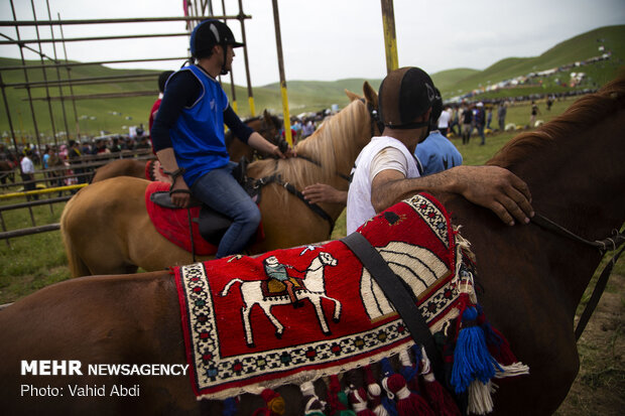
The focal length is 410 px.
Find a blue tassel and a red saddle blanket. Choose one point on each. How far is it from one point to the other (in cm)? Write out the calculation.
Blue tassel: pixel (471, 355), depth: about 103.1 cm
Red saddle blanket: pixel (336, 309), depth: about 105.3 cm
Offset in the image plane: about 35.6 cm
Depth offset = 105.3 - 103.1 = 2.2 cm
Distance = sqrt(offset in the image plane^2 + depth offset^2) = sqrt(35.6^2 + 2.2^2) = 35.7 cm
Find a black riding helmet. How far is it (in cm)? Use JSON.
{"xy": [405, 98], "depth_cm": 146.9}
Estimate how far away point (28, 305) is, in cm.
102.6
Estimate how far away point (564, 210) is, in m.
1.333
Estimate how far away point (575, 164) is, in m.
1.359
